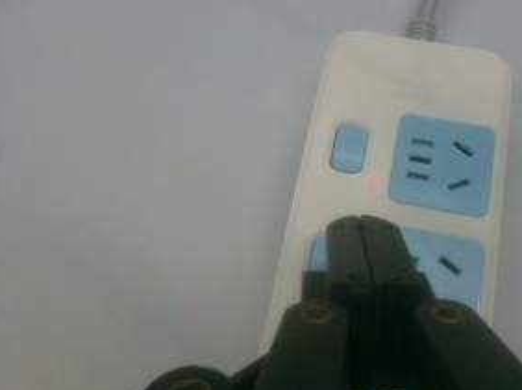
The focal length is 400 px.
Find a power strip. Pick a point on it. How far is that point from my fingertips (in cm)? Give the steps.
Where the fingertips would meet: at (355, 245), depth ~ 11.2 cm
Power strip: at (413, 102), depth ~ 15.0 cm
Ahead = object depth - fingertip depth = 15.0 - 11.2 = 3.8 cm
Right of the fingertips ~ 2.5 cm
Down from the fingertips ~ -5.1 cm
Total distance = sqrt(ahead**2 + right**2 + down**2) = sqrt(3.8**2 + 2.5**2 + (-5.1)**2) = 6.8 cm
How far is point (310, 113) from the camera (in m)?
0.181
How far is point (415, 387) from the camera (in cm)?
7.3
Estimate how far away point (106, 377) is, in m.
0.153
